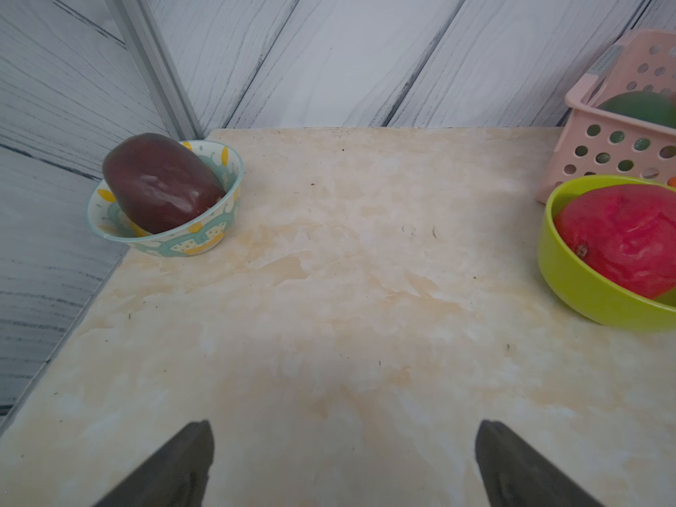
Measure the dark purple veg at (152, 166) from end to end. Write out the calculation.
Real size ~ 7.4 cm
Edges: (133, 136), (187, 222)
Size in pixels = sqrt((187 - 133)**2 + (222 - 136)**2) = 102 px
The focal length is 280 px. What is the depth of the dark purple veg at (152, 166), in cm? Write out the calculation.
Distance = focal length * real size / size in pixels = 280 * 7.4 / 102 = 20.3 cm
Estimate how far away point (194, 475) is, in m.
0.08
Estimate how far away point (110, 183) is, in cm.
20.6
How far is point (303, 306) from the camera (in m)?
0.21
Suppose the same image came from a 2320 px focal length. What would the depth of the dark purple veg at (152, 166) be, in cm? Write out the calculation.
Distance = focal length * real size / size in pixels = 2320 * 7.4 / 102 = 168.3 cm
